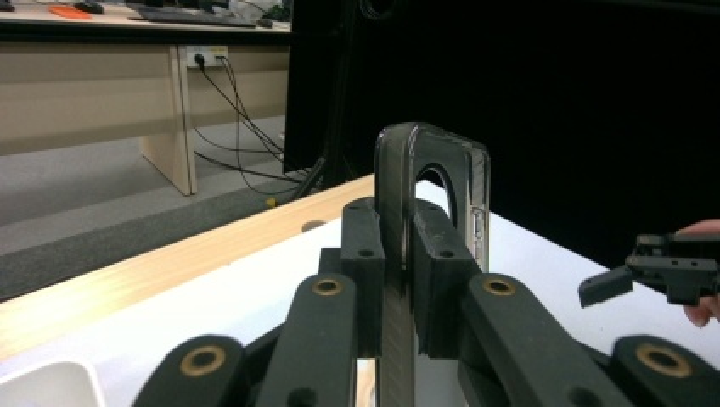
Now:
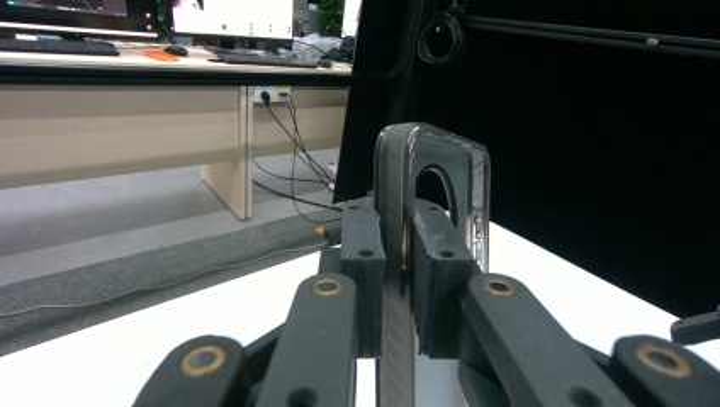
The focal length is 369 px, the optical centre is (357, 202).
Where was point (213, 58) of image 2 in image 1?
[134, 16]
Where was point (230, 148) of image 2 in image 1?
[165, 118]
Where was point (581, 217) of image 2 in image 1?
[525, 176]
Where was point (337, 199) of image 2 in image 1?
[286, 168]
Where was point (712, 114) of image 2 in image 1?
[643, 66]
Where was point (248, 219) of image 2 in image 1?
[194, 194]
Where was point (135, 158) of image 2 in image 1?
[51, 132]
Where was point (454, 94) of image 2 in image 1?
[399, 52]
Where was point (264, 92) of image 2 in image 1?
[197, 55]
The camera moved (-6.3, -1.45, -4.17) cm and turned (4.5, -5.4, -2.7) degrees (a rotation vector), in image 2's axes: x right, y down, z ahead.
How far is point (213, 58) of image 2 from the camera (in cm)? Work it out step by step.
Match in image 1: (134, 16)
Lens distortion: small
With the camera's turn undone = (134, 16) rotated by (-4.5, 5.4, 2.7) degrees = (193, 50)
Parallax in x = 193 - 213 = -20 px
Pixels from centre = 193 - 357 = -164 px
Depth = (focal length · move right - pixels from centre · move ahead) / parallax = (369 · (-6.3) - (-164) · (-4.17)) / (-20) = (-2324.7 - 683.88) / (-20) = -3008.58 / (-20) = 150.4 cm
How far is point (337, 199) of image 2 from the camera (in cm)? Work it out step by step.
Match in image 1: (286, 168)
Lens distortion: small
With the camera's turn undone = (286, 168) rotated by (-4.5, 5.4, 2.7) degrees = (323, 195)
Parallax in x = 323 - 337 = -14 px
Pixels from centre = 323 - 357 = -34 px
Depth = (focal length · move right - pixels from centre · move ahead) / parallax = (369 · (-6.3) - (-34) · (-4.17)) / (-14) = (-2324.7 - 141.78) / (-14) = -2466.48 / (-14) = 176.2 cm
